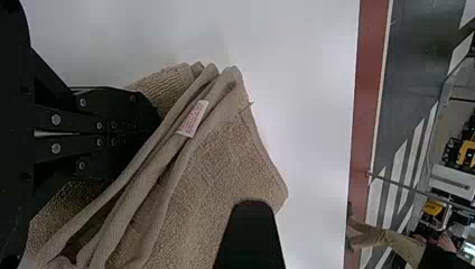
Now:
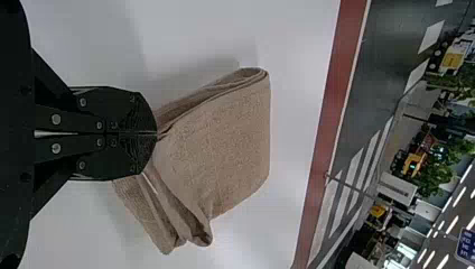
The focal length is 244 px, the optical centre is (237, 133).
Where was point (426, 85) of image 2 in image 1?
[473, 62]
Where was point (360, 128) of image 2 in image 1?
[400, 118]
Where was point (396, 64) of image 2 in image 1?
[434, 43]
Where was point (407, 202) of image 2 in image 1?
[469, 196]
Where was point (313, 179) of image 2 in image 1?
[354, 179]
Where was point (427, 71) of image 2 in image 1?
[472, 46]
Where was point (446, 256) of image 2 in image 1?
out of view
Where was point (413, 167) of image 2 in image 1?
[471, 156]
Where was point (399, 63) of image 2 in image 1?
[438, 42]
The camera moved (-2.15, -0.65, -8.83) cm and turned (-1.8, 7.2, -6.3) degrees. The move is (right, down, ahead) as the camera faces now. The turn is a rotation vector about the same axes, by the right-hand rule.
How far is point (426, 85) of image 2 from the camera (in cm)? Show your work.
Same point in image 1: (473, 62)
Lens distortion: small
Corrected for the turn = (473, 62) rotated by (1.8, -7.2, 6.3) degrees = (427, 84)
Shift in x = 427 - 426 = 1 px, too small to triangulate
Estimated depth ≈ 717.4 cm
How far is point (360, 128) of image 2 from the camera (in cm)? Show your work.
Same point in image 1: (400, 118)
Lens distortion: small
Corrected for the turn = (400, 118) rotated by (1.8, -7.2, 6.3) degrees = (360, 127)
Shift in y = 127 - 128 = -1 px, too small to triangulate
Estimated depth ≈ 406.6 cm
